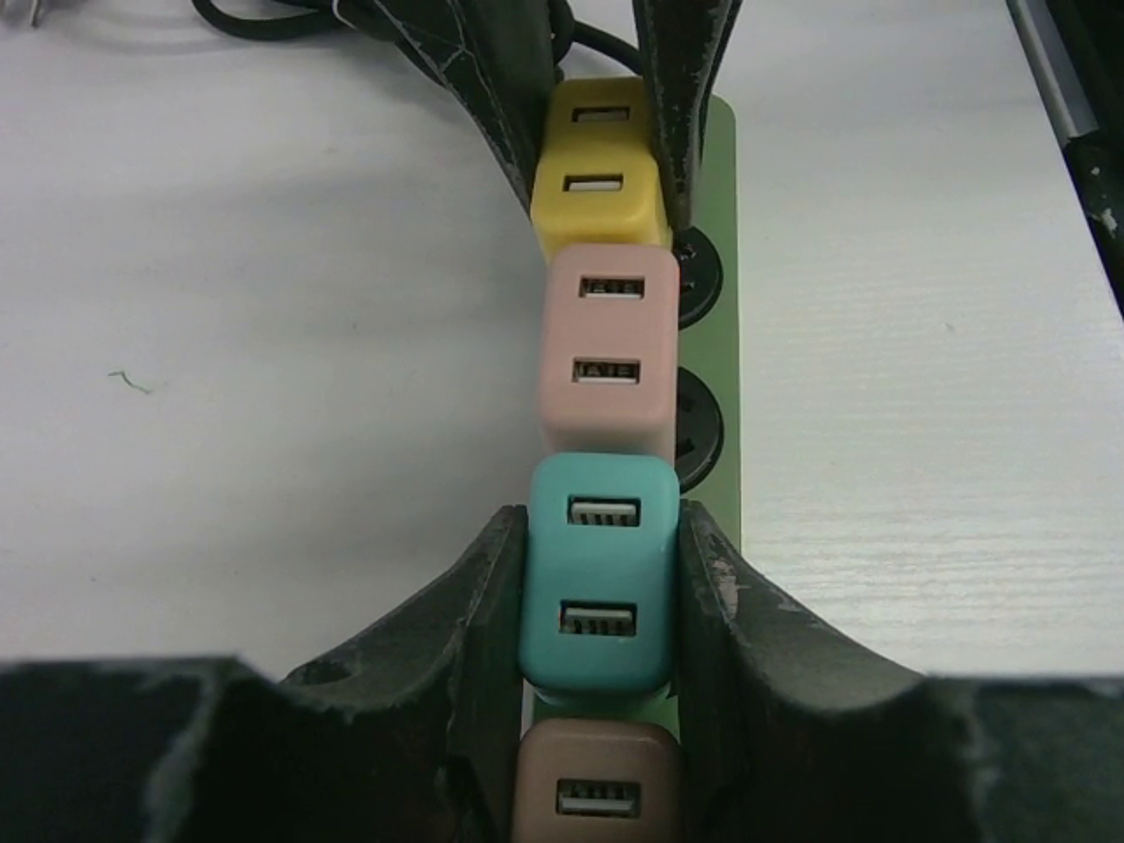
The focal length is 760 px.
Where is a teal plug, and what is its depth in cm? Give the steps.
Position in the image: (603, 499)
Opposite edges: (593, 694), (605, 456)
Span in the image = √((605 - 593)² + (694 - 456)²) = 238 px
Actual span ≈ 3.9 cm
Depth = focal length · actual span / span in the image = 760 · 3.9 / 238 = 12.5 cm
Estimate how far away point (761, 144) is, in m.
0.263
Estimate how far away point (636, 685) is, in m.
0.118
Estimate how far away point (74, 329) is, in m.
0.247
